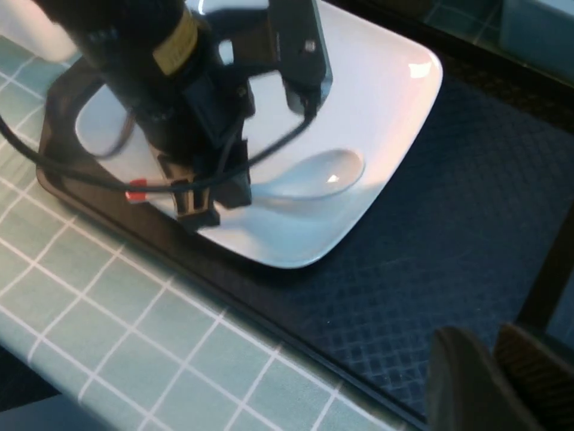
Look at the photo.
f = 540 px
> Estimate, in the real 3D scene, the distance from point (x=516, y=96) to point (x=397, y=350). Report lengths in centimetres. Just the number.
24.4
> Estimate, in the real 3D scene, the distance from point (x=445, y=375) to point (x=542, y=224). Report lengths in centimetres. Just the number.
36.2
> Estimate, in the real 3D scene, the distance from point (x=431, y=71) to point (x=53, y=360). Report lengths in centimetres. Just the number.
36.3
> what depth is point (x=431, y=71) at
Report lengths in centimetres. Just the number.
44.6
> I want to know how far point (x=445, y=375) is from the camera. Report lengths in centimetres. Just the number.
9.2
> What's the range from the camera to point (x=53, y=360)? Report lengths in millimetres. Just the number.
380
